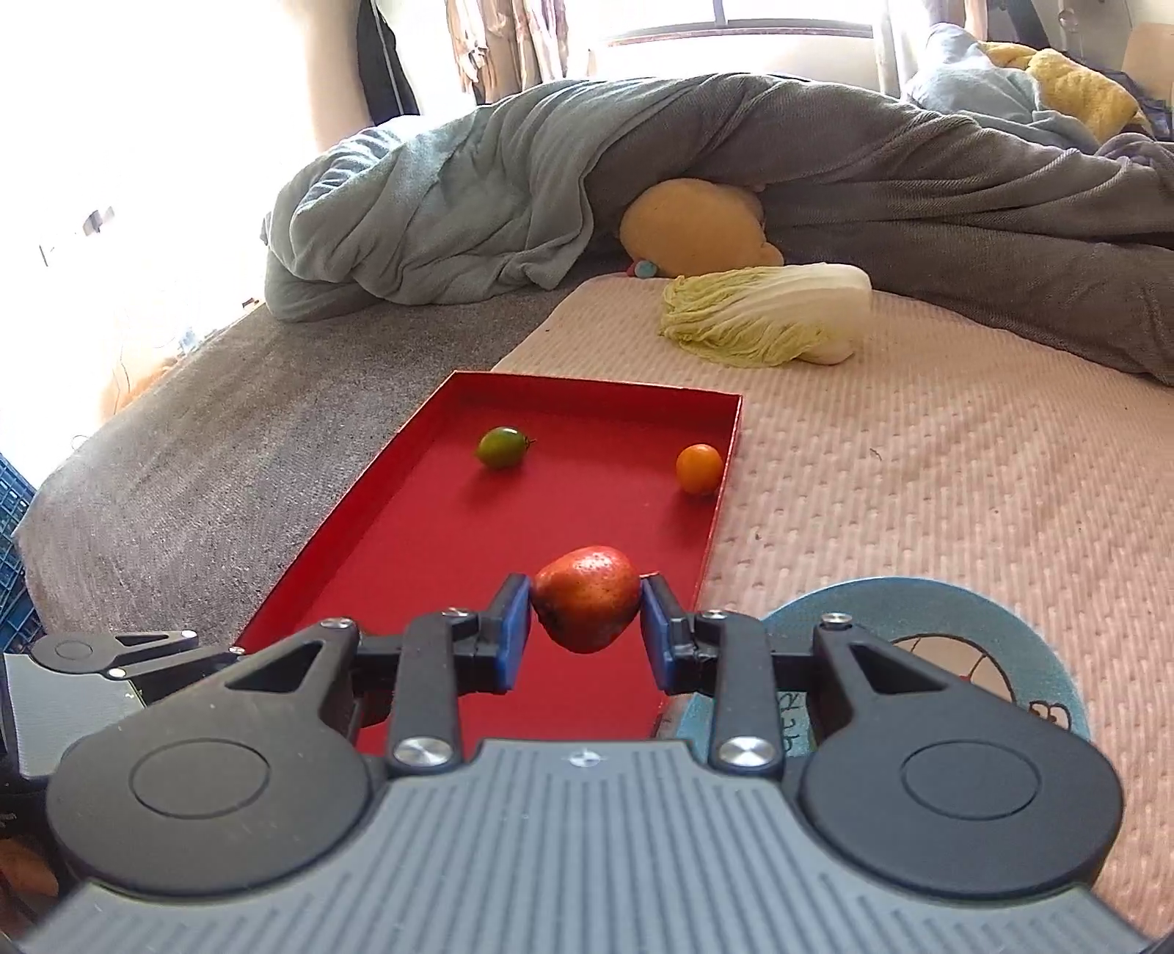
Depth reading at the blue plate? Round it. 0.19 m
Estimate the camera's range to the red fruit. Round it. 0.13 m
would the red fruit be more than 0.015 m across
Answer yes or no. Yes
